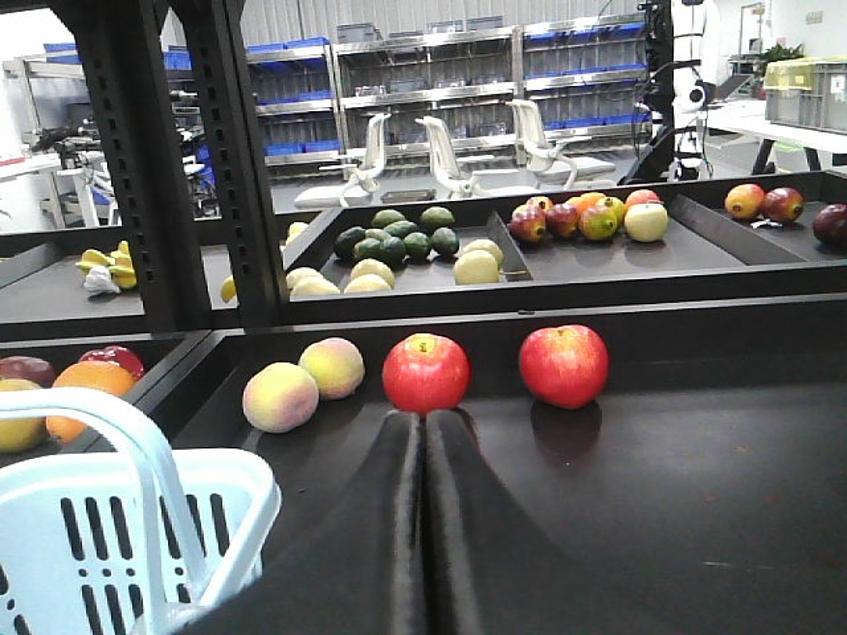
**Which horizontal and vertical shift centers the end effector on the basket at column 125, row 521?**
18.4 cm to the left and 21.3 cm down.

